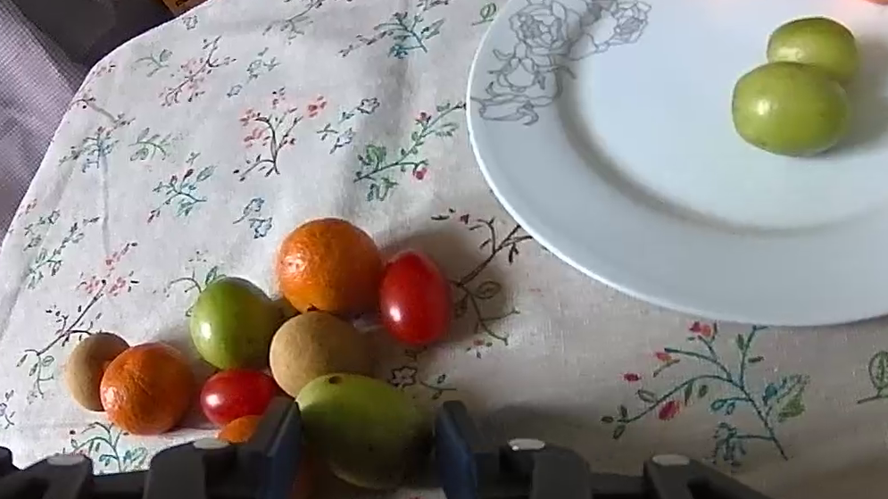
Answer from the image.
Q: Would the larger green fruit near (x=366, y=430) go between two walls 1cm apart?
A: No.
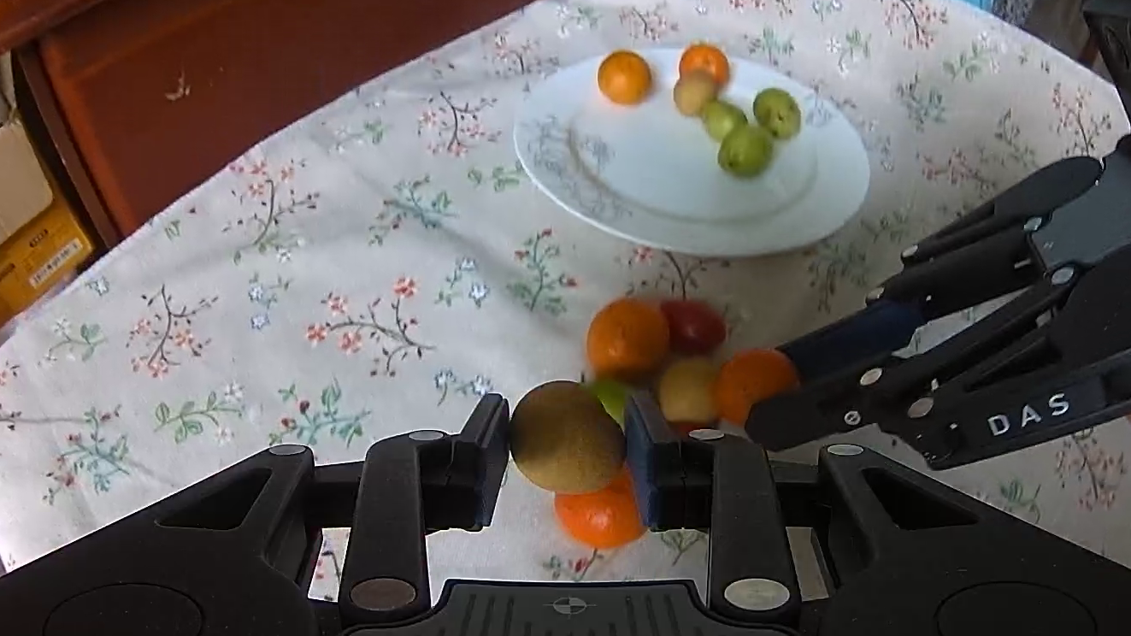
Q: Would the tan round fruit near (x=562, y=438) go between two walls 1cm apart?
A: No.
